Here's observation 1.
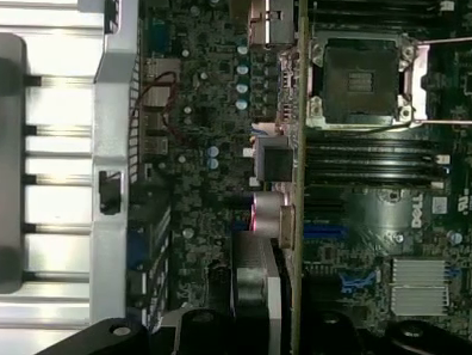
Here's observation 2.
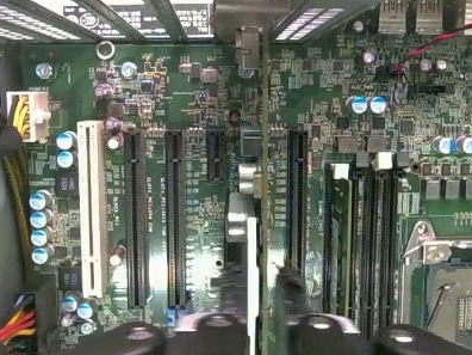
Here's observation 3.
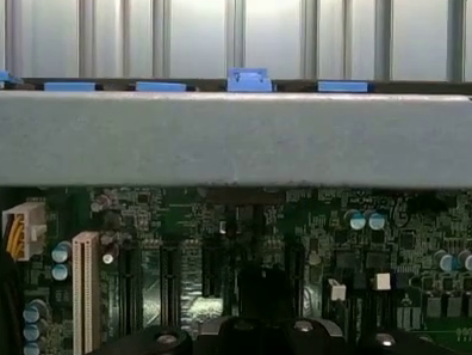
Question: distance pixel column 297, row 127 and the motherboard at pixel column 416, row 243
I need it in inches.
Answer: 7 inches

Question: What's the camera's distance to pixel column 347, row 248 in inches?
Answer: 9 inches

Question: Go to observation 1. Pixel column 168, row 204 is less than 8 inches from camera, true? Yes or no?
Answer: No

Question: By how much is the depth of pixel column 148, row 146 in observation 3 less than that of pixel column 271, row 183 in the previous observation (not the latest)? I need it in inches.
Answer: 6 inches

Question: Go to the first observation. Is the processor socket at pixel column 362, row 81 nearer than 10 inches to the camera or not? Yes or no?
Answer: No

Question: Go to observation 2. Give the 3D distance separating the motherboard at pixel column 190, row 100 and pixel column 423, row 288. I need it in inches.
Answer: 6 inches

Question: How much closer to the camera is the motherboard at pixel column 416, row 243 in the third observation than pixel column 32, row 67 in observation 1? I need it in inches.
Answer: 5 inches

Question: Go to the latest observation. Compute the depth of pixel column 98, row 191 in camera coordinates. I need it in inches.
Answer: 9 inches

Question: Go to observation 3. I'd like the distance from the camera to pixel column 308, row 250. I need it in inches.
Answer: 9 inches

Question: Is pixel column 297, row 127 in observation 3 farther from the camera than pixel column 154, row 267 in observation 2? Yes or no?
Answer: No

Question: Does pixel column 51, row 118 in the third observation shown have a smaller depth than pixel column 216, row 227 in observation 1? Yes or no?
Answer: Yes

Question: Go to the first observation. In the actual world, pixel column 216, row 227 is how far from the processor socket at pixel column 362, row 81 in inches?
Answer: 6 inches

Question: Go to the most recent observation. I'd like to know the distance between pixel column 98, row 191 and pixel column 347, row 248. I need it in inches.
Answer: 5 inches

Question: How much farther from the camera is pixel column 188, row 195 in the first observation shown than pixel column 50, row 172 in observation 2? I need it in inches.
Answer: 5 inches

